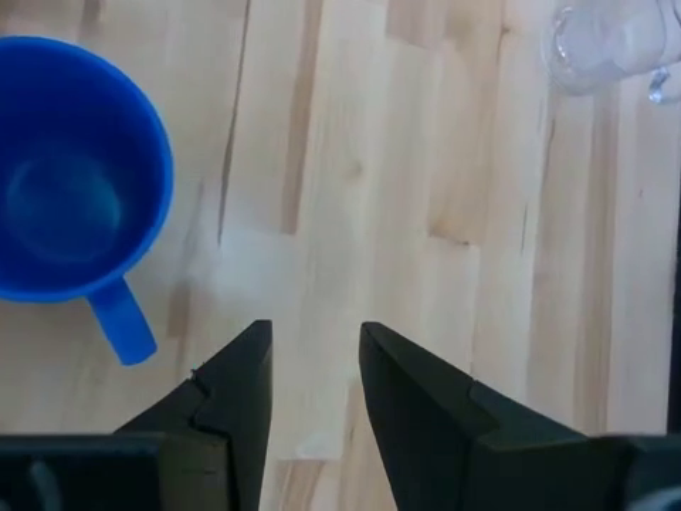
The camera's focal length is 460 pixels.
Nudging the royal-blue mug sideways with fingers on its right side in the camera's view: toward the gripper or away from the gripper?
Away from the gripper
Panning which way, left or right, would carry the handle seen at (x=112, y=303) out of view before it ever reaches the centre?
Right
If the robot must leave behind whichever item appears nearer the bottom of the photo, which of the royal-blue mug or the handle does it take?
The royal-blue mug
